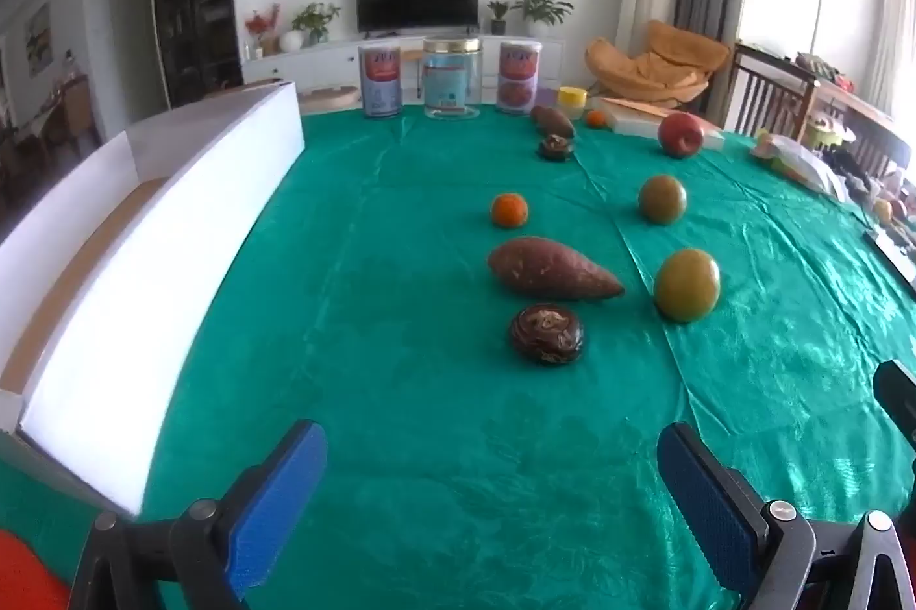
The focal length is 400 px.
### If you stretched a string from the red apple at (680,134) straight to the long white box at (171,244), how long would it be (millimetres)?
584

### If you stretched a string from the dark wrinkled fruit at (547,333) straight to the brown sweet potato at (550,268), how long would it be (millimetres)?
49

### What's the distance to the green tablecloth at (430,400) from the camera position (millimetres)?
217

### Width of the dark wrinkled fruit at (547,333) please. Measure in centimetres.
4.4

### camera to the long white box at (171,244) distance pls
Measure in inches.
8.1

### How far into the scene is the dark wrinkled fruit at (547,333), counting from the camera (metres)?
0.228

